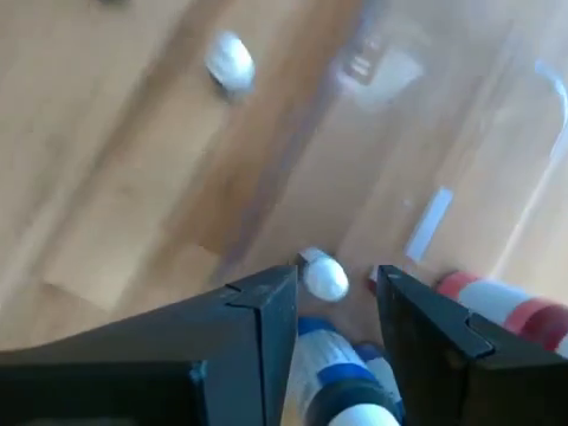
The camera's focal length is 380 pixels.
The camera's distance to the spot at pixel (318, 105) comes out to 20.6 cm.
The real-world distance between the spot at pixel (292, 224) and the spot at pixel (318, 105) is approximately 6.5 cm.
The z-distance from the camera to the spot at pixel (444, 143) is 21.9 cm.
